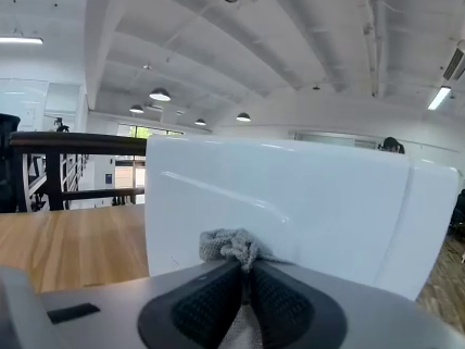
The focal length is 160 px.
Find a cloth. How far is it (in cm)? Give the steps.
Position in the image: (221, 242)
Edge pixels: (200, 238), (277, 259)
Apparent size = sqrt((277 - 200)**2 + (259 - 238)**2) = 80 px
Real size ~ 5.3 cm
Depth = focal length * real size / apparent size = 160 * 5.3 / 80 = 10.6 cm
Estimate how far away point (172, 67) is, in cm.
392.0
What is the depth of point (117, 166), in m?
4.934
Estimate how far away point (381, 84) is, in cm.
309.6
